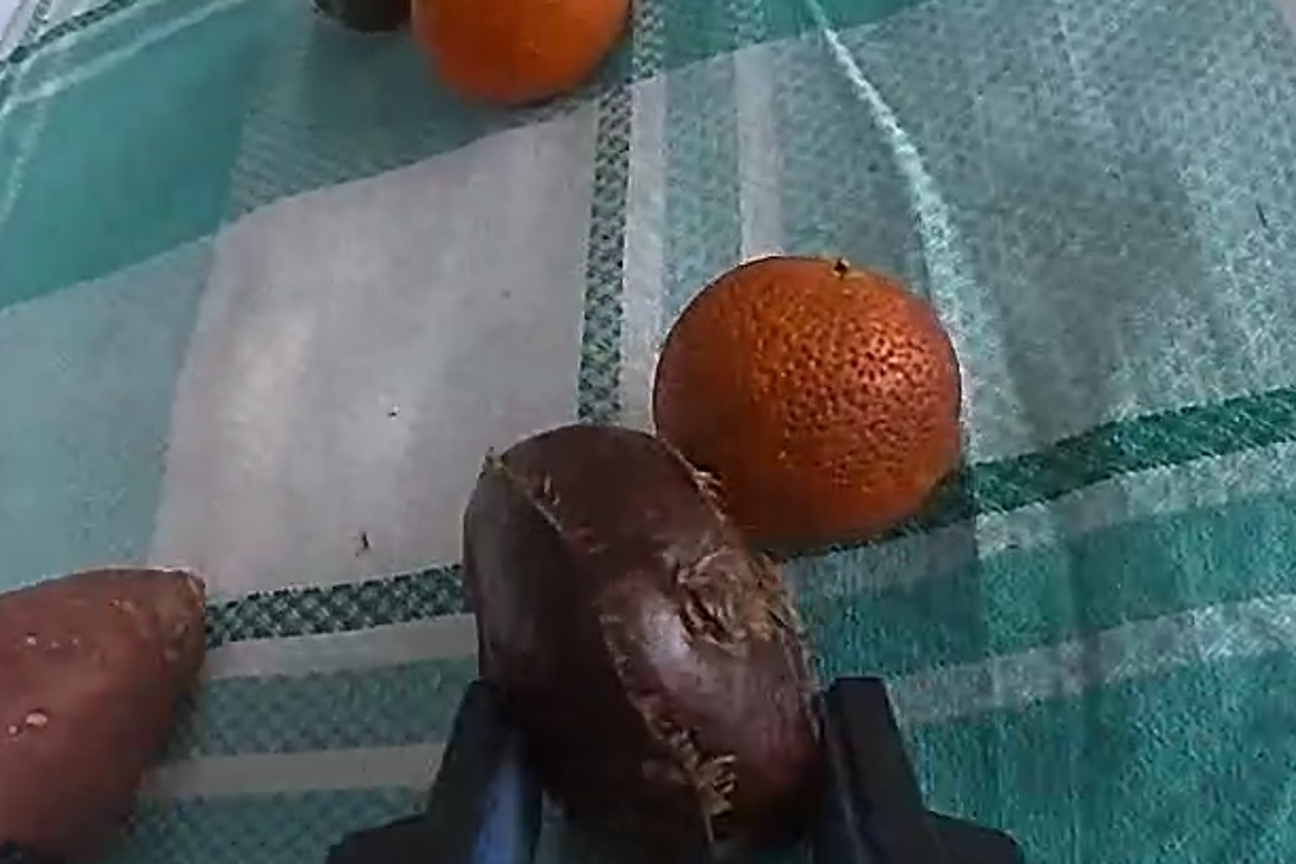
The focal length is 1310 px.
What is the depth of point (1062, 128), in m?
0.159
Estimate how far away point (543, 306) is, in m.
0.181
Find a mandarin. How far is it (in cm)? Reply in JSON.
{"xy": [805, 394], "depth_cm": 12.8}
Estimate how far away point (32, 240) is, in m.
0.256
